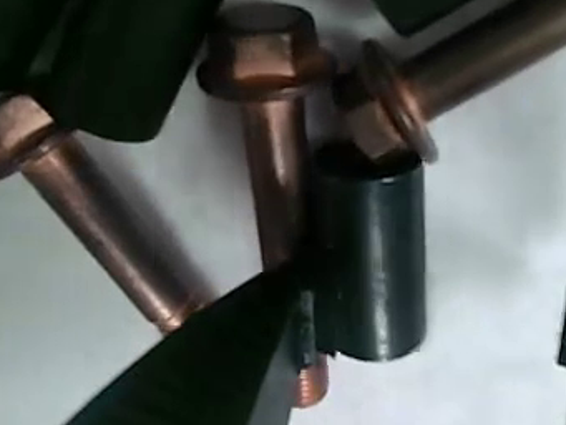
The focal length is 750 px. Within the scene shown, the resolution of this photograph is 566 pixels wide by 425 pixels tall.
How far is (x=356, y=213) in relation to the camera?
0.379 ft

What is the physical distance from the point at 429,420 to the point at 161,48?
8.7cm

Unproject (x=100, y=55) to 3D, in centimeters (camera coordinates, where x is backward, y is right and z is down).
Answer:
(-10.8, -2.5, -2.2)

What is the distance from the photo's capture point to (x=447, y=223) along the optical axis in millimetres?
124

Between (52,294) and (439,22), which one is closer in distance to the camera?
(439,22)

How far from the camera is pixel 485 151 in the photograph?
0.381ft

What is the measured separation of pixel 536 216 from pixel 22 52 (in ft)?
0.273

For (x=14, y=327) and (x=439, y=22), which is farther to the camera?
(x=14, y=327)

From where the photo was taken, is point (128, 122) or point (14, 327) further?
point (14, 327)

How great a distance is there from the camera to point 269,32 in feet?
0.350

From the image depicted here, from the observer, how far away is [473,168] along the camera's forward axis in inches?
4.64

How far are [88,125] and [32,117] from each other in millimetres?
12

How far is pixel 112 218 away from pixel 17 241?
0.83 inches

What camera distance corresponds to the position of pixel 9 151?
0.118 m

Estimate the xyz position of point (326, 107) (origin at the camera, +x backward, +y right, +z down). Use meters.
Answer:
(-0.121, 0.007, -0.017)

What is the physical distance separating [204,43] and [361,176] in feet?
0.103

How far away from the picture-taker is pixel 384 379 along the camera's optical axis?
0.471ft

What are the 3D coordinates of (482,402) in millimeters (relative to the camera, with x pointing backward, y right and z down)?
(-142, 38, 36)

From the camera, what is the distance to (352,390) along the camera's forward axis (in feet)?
0.478

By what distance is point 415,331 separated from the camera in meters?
0.127
